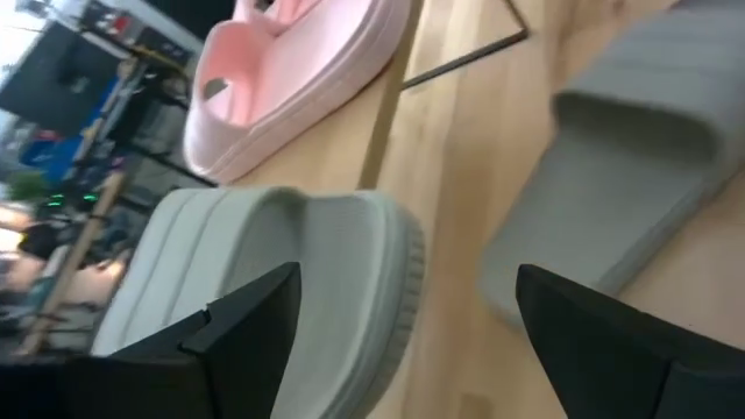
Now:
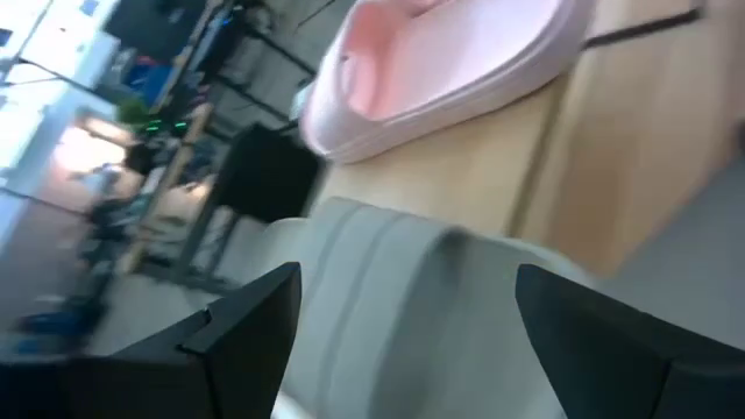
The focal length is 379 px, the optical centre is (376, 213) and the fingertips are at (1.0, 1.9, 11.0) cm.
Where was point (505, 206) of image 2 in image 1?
[353, 185]
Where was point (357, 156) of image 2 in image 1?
[236, 172]
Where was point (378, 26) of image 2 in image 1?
[243, 47]
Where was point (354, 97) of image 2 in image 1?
[233, 117]
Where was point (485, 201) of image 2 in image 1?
[336, 187]
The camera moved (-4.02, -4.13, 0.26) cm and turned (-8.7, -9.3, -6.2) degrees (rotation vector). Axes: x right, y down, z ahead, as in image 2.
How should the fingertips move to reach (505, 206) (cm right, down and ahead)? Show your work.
Same point in image 1: (353, 185)
Lens distortion: small
Corrected for the turn = (353, 185) rotated by (8.7, 9.3, 6.2) degrees = (421, 127)
Parallax in x = 421 - 505 = -84 px
Pixels from centre = 421 - 376 = 45 px
Depth = (focal length * move right - pixels from centre * move ahead) / parallax = (379 * (-4.02) - 45 * 0.26) / (-84) = (-1523.58 - 11.7) / (-84) = -1535.28 / (-84) = 18.3 cm
Right of the camera = (x - centre x) * depth / focal length = (505 - 376) * 18.3 / 379 = 6.2 cm
Down from the camera = (y - centre y) * depth / focal length = (206 - 213) * 18.3 / 379 = -0.3 cm
Offset = (right, down, depth) - fingertips = (6.2, -0.3, 18.3) - (1.0, 1.9, 11.0) = (5.2, -2.2, 7.3) cm
Between the fingers? no
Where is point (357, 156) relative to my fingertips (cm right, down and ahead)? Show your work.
Same point in image 1: (236, 172)
Lens distortion: small
Corrected for the turn = (236, 172) rotated by (8.7, 9.3, 6.2) degrees = (308, 104)
Parallax in y = 104 - 156 = -52 px
Pixels from centre = 104 - 213 = -109 px
Depth = (focal length * move down - pixels from centre * move ahead) / parallax = (379 * (-4.13) - (-109) * 0.26) / (-52) = (-1565.27 - (-28.34)) / (-52) = -1536.93 / (-52) = 29.6 cm
Right of the camera = (x - centre x) * depth / focal length = (357 - 376) * 29.6 / 379 = -1.5 cm
Down from the camera = (y - centre y) * depth / focal length = (156 - 213) * 29.6 / 379 = -4.5 cm
Offset = (right, down, depth) - fingertips = (-1.5, -4.5, 29.6) - (1.0, 1.9, 11.0) = (-2.5, -6.4, 18.6) cm
Between the fingers? no
